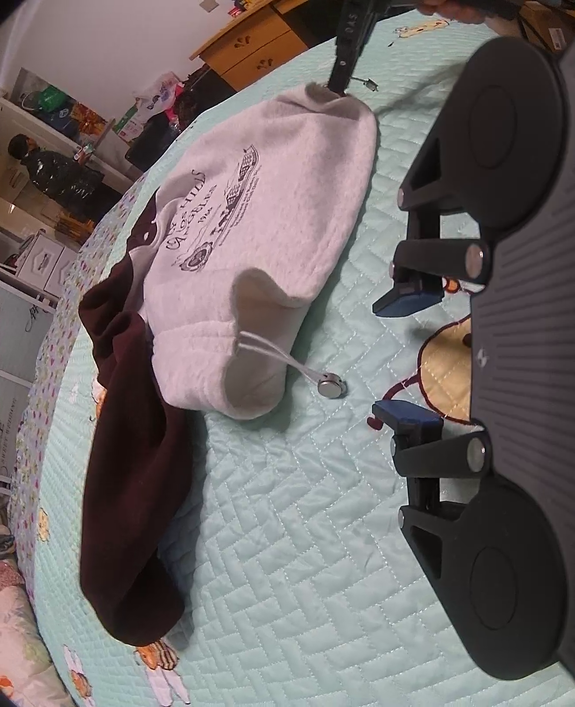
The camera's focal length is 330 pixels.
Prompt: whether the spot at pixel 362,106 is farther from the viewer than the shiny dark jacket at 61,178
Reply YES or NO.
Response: NO

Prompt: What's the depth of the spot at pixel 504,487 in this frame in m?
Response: 0.051

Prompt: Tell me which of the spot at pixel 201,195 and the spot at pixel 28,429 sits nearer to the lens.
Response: spot at pixel 201,195

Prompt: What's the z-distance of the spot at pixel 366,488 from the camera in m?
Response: 0.159

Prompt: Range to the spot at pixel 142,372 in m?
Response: 0.257

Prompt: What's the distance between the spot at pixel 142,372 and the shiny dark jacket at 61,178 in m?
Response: 2.123

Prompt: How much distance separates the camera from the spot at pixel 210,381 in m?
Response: 0.178

